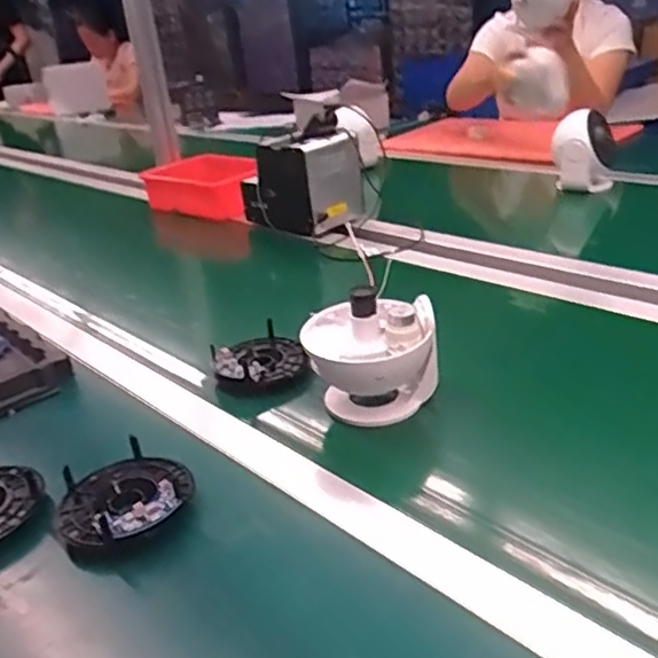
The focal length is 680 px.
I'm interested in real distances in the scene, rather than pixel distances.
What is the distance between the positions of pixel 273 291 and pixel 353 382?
0.604m

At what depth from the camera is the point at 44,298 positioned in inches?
47.84

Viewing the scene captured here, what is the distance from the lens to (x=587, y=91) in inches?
63.82

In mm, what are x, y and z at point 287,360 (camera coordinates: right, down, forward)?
(-44, 33, 725)

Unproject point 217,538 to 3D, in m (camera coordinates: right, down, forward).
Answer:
(-0.080, 0.151, 0.492)

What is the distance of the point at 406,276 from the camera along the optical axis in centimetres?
109.0

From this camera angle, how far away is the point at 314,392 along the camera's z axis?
28.16 inches

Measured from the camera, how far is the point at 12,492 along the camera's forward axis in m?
0.553

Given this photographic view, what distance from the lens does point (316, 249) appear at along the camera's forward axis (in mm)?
1098

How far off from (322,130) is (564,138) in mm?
433

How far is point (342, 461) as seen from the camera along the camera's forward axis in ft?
2.234

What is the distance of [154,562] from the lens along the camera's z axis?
0.482 meters

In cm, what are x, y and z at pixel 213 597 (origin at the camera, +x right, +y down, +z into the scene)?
(-7.4, 17.4, 44.1)

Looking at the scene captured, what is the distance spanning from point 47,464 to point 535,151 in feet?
5.174

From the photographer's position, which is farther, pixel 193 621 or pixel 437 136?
pixel 437 136

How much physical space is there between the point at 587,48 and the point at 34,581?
5.989ft

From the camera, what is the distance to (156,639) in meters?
0.421

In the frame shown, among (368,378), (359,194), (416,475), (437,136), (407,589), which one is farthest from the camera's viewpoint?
(437,136)

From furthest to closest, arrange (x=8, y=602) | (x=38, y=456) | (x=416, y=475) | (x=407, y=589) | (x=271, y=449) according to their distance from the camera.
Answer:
1. (x=271, y=449)
2. (x=38, y=456)
3. (x=416, y=475)
4. (x=8, y=602)
5. (x=407, y=589)

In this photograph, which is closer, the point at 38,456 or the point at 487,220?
the point at 38,456

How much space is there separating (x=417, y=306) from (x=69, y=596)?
1.182ft

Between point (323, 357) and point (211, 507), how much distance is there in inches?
6.49

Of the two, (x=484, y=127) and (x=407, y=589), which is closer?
(x=407, y=589)
